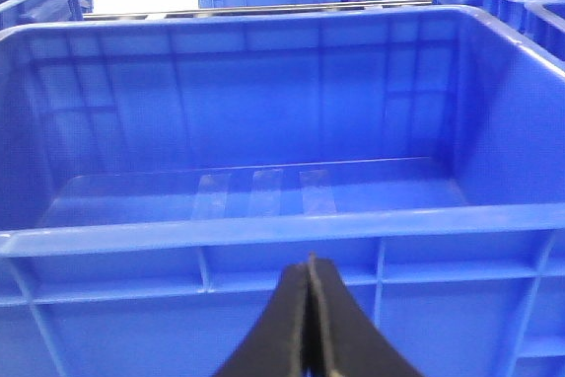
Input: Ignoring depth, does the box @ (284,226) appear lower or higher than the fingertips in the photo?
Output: higher
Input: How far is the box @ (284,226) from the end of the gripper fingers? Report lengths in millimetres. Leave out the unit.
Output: 61
